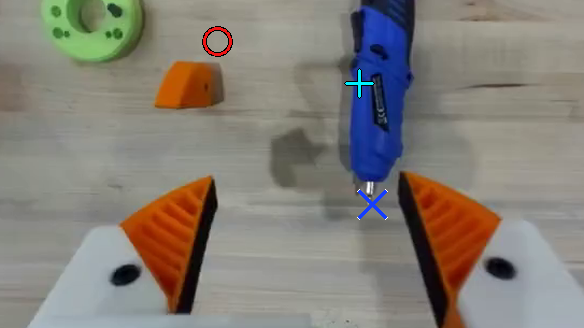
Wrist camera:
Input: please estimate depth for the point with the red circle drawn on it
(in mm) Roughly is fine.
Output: 377 mm
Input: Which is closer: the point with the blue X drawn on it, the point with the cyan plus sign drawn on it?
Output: The point with the cyan plus sign drawn on it
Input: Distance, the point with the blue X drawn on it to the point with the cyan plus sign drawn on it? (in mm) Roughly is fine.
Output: 127 mm
